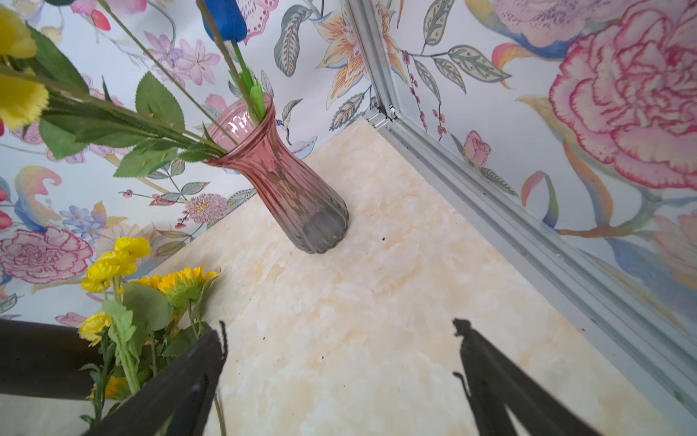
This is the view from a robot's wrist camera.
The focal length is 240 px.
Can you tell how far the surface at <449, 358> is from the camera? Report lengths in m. 0.254 meters.
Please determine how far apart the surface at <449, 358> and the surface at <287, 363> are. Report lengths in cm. 20.4 centimeters.
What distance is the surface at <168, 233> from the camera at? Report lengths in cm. 56.5 centimeters.
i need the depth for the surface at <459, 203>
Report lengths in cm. 34.9 centimeters.
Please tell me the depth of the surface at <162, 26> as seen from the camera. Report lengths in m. 0.360 meters.
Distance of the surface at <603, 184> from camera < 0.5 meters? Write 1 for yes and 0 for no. 1
